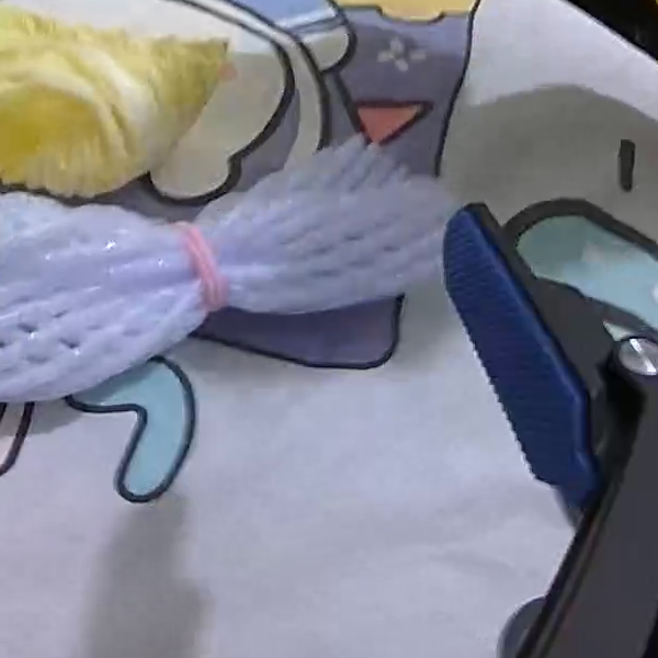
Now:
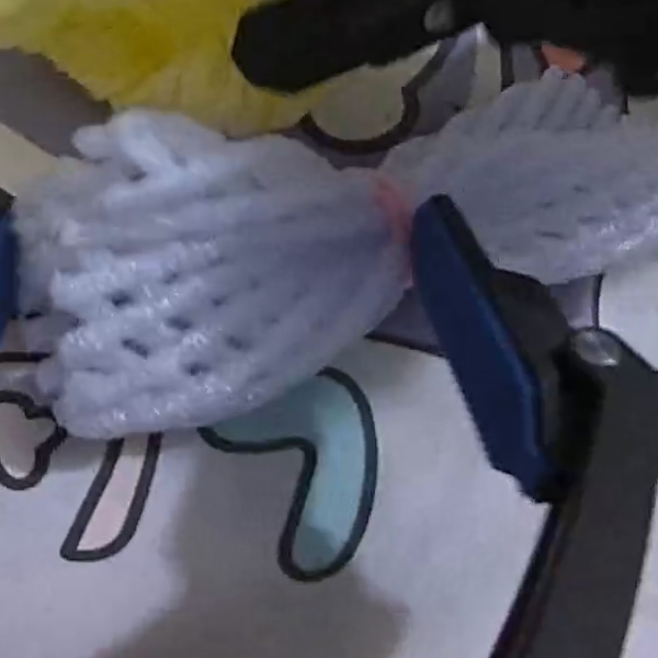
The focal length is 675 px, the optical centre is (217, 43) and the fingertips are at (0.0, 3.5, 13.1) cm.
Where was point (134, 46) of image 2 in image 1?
[11, 138]
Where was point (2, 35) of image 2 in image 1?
out of view
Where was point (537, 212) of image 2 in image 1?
[314, 256]
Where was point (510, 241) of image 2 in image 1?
[290, 278]
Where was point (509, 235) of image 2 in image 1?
[289, 273]
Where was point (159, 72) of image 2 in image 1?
[30, 155]
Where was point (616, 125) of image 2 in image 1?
[400, 184]
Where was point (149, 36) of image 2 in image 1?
[20, 131]
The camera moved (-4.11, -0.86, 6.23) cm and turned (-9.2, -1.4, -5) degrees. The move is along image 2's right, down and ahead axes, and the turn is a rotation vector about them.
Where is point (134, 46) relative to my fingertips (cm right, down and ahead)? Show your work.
Match in image 1: (11, 138)
Lens distortion: too large to triangulate
Depth by eye ≈ 13.6 cm
Right of the camera = (x - centre x) × depth / focal length = (134 - 217) × 13.6 / 675 = -1.7 cm
Down from the camera = (y - centre y) × depth / focal length = (46 - 43) × 13.6 / 675 = 0.1 cm
From the fingertips = (right, down, depth) - fingertips = (-1.7, 0.1, 13.6) - (0.0, 3.5, 13.1) = (-1.7, -3.4, 0.5) cm
Would the fingertips close on that exact spot? no
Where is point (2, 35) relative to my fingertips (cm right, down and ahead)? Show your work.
Match in image 1: out of view, so can't triangulate
Depth by eye ≈ 12.8 cm
Right of the camera = (x - centre x) × depth / focal length = (2 - 217) × 12.8 / 675 = -4.1 cm
Down from the camera = (y - centre y) × depth / focal length = (35 - 43) × 12.8 / 675 = -0.2 cm
From the fingertips = (right, down, depth) - fingertips = (-4.1, -0.2, 12.8) - (0.0, 3.5, 13.1) = (-4.1, -3.7, -0.3) cm
Would the fingertips close on that exact spot? no
